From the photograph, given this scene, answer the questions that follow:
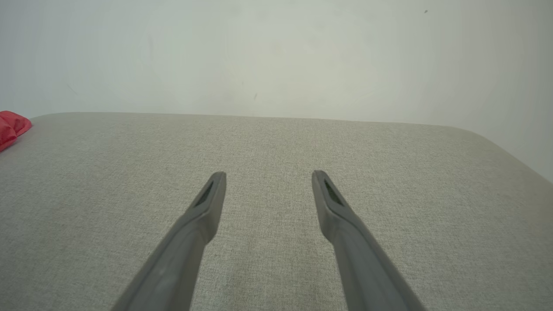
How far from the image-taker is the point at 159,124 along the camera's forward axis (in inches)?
15.86

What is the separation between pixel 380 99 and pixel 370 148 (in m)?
0.309

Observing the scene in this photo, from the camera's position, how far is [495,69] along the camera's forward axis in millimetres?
497

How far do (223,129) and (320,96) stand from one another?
1.014 ft

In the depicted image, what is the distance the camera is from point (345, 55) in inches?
20.87

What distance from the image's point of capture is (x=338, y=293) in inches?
6.01

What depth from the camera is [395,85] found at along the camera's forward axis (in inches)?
21.55

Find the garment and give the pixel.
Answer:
(8,127)

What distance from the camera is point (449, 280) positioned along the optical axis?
158mm

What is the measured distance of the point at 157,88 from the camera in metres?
0.623

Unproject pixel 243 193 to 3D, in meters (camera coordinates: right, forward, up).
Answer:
(-0.037, 0.233, -0.041)

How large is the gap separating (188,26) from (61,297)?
22.85 inches

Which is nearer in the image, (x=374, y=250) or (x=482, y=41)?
(x=374, y=250)

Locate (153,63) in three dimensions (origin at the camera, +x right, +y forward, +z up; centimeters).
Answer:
(-33.4, 59.1, 24.9)

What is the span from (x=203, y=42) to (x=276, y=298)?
590mm

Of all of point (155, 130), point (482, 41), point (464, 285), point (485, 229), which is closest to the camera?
point (464, 285)

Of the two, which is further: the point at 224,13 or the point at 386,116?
the point at 386,116

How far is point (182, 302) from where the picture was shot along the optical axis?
0.060m
